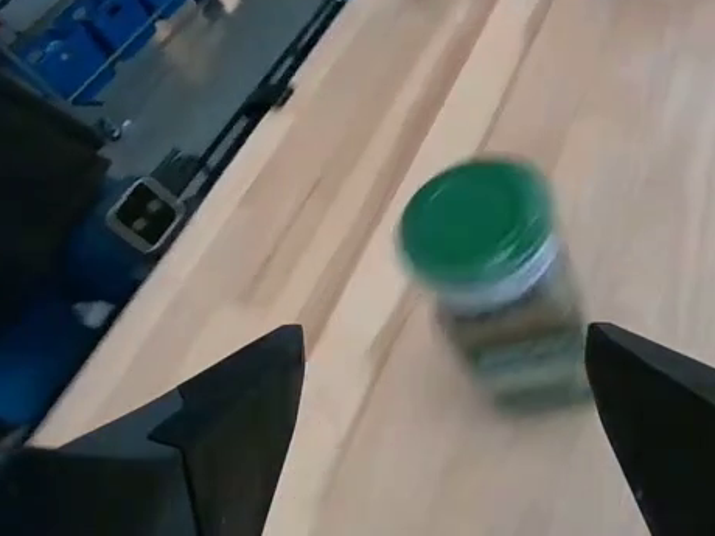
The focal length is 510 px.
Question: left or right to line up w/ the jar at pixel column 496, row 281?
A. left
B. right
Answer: B. right

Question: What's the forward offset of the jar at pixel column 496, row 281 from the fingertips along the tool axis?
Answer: 2.3 cm

